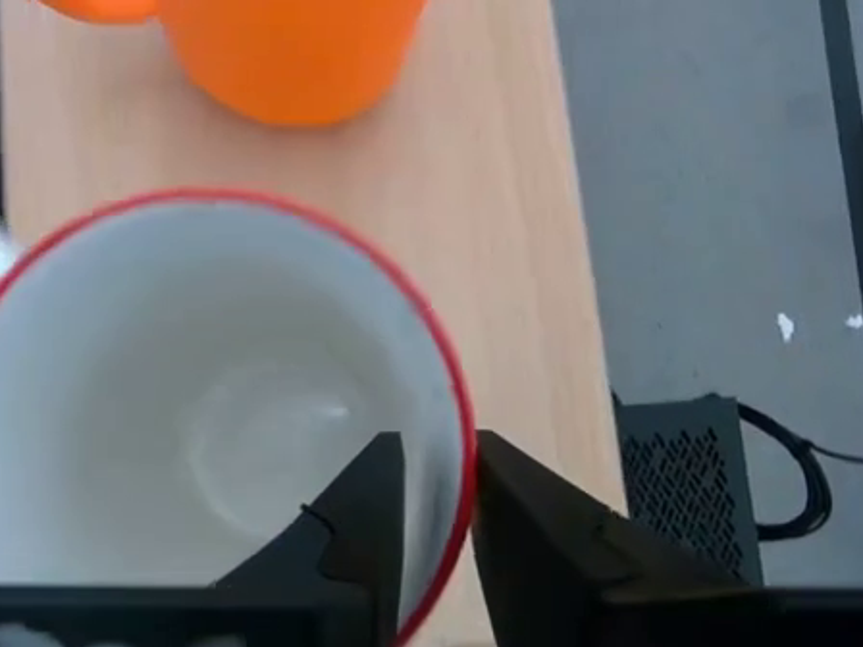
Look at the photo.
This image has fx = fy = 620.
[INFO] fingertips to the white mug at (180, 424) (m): 0.064
